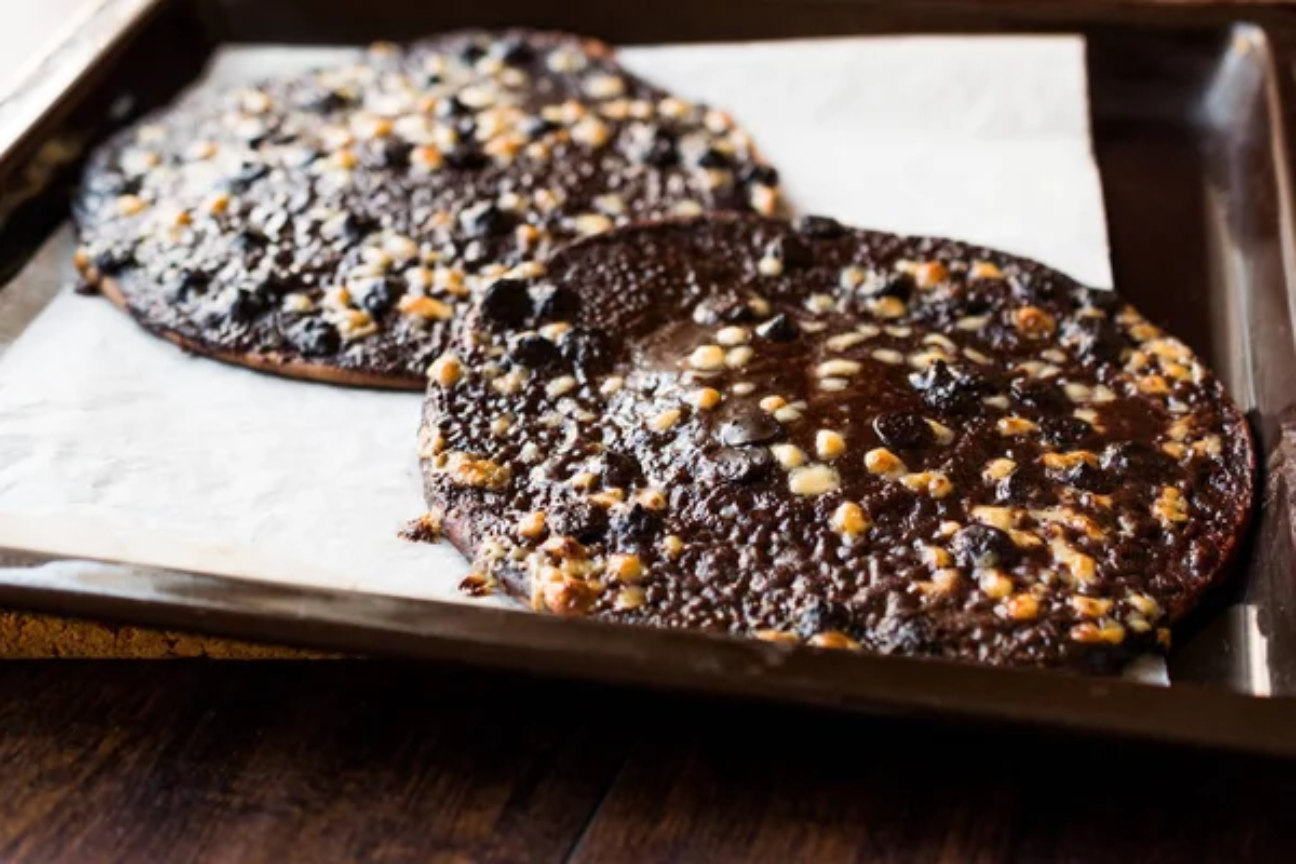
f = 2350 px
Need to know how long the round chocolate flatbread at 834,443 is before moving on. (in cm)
about 20.0 cm

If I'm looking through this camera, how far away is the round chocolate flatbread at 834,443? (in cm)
about 56.2 cm

